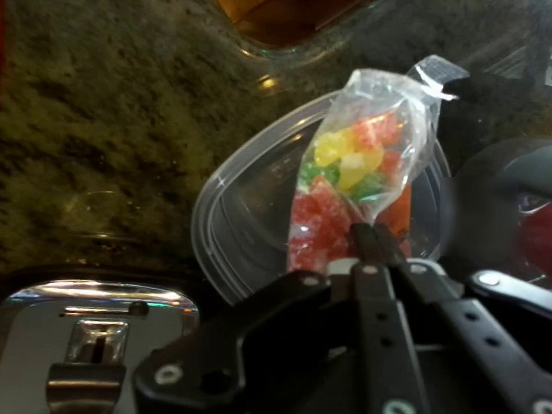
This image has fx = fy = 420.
Q: For my depth test, please say which of pixel x=92, y=205 and pixel x=401, y=166 is the farther object.
A: pixel x=92, y=205
Q: Quick check: how far is pixel x=401, y=166 from pixel x=497, y=267, in cm? Number only.
A: 19.5
Q: From the camera's point of view, is pixel x=524, y=56 more than 20 cm away?
A: yes
Q: Work out how far pixel x=497, y=267 is from the camera's viewpoint. Report lengths in cm. Number only.
A: 30.6
Q: Find the real distance, not the image one, between pixel x=109, y=215 and pixel x=152, y=87. Report lengths in cm. Number only.
A: 10.5
Q: How distant is pixel x=119, y=203 from pixel x=524, y=56, in cm? Number only.
A: 34.8
Q: What's the camera depth reading for pixel x=119, y=203, in cm? Number only.
A: 32.9
Q: Camera distance of pixel x=152, y=87, in cm? Number only.
A: 29.9
